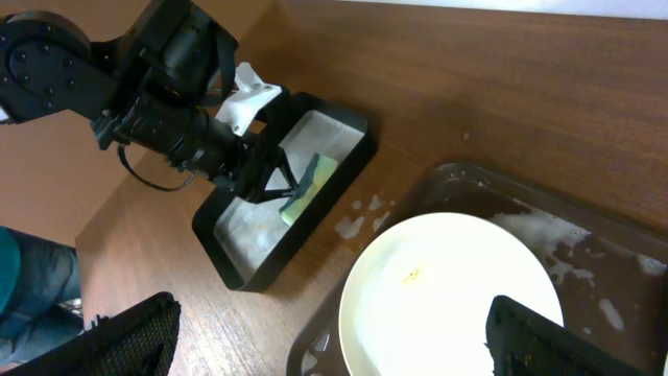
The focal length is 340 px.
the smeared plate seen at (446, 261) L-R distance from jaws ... Right 4 in
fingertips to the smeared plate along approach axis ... 8 in
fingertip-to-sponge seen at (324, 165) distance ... 15 in
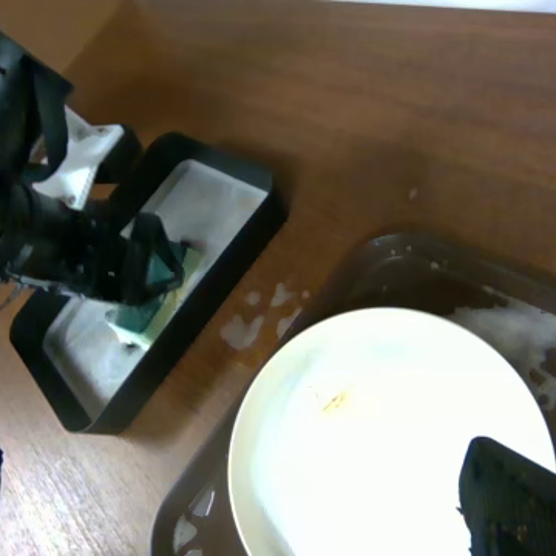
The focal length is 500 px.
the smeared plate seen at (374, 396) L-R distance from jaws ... Right 4 in
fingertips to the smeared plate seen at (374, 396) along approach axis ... 7 in
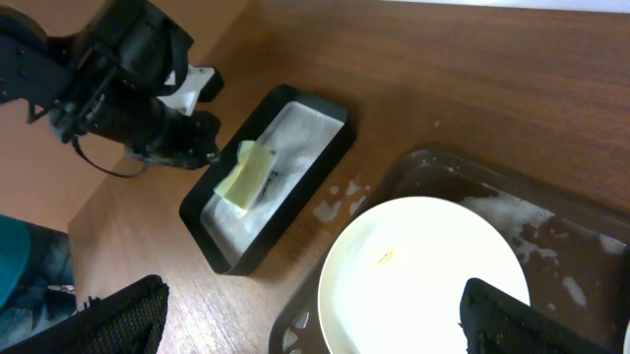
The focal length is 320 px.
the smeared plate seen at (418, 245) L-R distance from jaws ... Right 4 in
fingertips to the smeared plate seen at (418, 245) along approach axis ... 8 in
